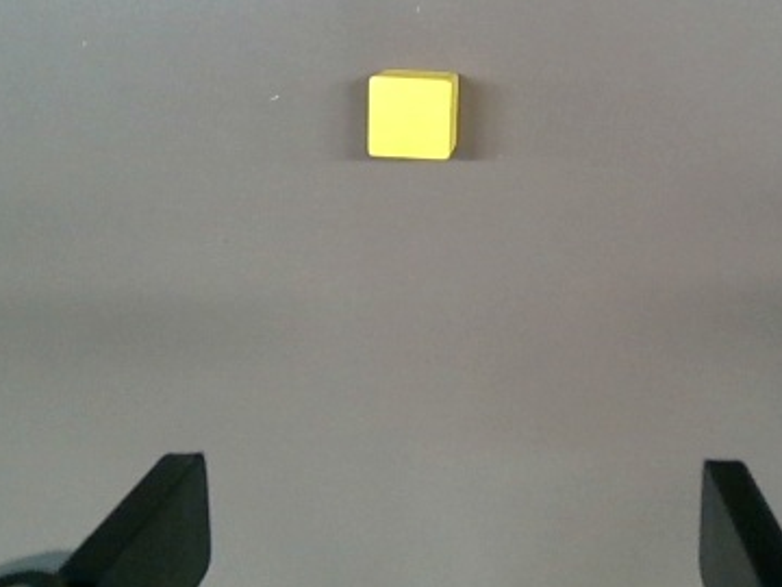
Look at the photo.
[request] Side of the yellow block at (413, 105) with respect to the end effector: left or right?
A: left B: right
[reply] A
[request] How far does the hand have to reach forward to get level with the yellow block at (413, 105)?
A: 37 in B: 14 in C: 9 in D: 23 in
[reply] B
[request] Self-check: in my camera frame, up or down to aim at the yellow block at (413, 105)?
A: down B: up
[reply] B
